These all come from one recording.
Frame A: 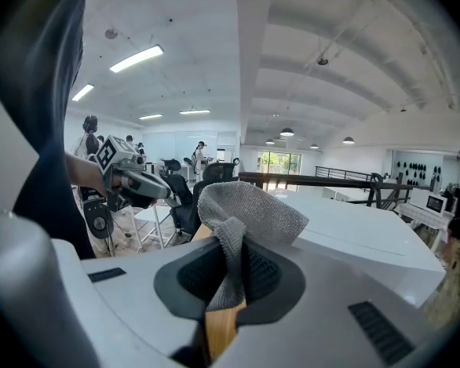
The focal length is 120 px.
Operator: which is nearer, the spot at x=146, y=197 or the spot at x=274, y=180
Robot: spot at x=146, y=197
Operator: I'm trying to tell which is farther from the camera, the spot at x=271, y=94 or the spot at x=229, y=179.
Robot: spot at x=271, y=94
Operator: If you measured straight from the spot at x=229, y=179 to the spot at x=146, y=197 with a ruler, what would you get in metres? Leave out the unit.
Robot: 0.849
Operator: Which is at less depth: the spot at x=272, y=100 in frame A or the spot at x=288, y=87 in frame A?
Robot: spot at x=288, y=87 in frame A
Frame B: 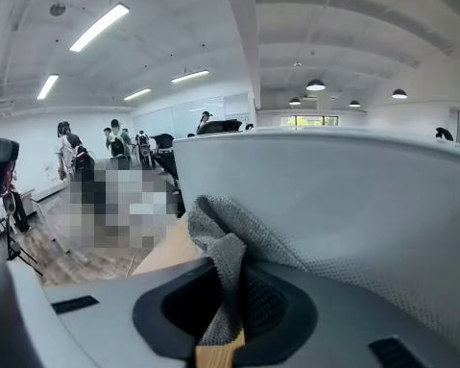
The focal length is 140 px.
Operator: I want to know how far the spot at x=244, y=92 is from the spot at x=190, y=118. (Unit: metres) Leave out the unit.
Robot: 2.255
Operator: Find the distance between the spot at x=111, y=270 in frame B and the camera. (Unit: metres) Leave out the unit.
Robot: 1.077
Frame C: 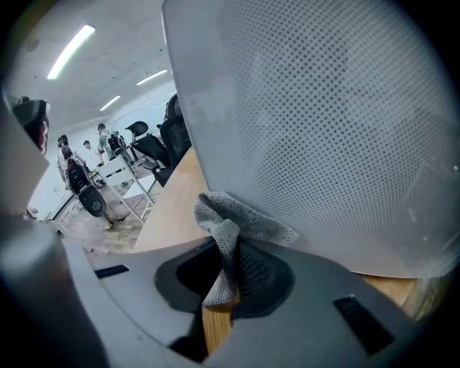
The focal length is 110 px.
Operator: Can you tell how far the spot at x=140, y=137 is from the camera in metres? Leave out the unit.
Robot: 0.981
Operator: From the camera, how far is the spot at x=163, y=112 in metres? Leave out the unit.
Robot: 4.008
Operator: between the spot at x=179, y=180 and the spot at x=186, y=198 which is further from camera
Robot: spot at x=179, y=180
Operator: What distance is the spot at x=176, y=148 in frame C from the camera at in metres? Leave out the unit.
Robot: 0.668
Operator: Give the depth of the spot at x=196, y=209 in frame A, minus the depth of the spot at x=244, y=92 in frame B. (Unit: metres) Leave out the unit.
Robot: -3.719
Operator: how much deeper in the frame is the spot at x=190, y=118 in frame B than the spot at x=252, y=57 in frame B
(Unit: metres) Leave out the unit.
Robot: 3.456
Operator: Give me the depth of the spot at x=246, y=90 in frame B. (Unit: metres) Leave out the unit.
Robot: 4.673
